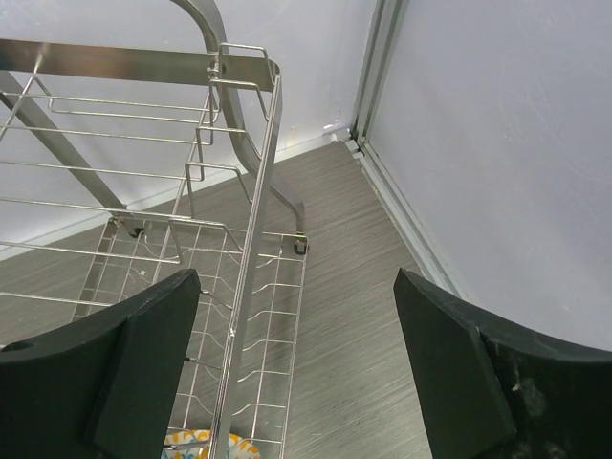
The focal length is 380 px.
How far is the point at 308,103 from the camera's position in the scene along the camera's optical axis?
0.609 metres

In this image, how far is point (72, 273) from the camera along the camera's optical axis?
0.565 m

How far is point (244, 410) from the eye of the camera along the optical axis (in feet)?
1.612

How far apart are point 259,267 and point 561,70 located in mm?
430

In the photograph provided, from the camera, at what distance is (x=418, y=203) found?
0.641m

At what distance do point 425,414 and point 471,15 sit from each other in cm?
42.3

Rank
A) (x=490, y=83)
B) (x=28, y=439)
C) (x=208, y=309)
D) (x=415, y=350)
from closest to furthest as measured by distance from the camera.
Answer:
(x=28, y=439) < (x=415, y=350) < (x=490, y=83) < (x=208, y=309)

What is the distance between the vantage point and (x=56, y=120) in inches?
17.44

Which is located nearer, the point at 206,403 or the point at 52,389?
the point at 52,389

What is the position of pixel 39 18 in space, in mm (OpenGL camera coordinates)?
(-248, 204, -353)

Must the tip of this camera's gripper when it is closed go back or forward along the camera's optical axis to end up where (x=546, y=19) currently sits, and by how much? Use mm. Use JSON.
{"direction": "forward", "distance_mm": 174}

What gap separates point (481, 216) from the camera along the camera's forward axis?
503 millimetres

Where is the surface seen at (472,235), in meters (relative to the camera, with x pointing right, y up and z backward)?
(0.246, -0.003, -0.536)

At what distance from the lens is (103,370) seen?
8.1cm

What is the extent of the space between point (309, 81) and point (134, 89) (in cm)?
25.1

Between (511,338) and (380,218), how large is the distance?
1.780 ft

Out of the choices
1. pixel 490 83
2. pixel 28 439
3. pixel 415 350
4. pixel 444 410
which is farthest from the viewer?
pixel 490 83

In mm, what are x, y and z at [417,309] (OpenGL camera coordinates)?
(38, -25, -123)

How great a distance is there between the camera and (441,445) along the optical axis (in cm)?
10.3

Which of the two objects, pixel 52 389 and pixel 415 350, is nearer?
pixel 52 389

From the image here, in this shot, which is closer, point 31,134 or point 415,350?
point 415,350

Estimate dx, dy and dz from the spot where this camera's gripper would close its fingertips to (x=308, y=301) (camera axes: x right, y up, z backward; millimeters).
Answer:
(13, -82, -404)

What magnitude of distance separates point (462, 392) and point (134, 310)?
85mm

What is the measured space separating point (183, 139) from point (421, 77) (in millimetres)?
350

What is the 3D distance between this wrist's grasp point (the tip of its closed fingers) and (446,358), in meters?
0.067

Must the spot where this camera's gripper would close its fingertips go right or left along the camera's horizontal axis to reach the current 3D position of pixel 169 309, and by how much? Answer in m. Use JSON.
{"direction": "left", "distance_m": 0.039}

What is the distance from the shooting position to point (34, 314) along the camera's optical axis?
539 mm
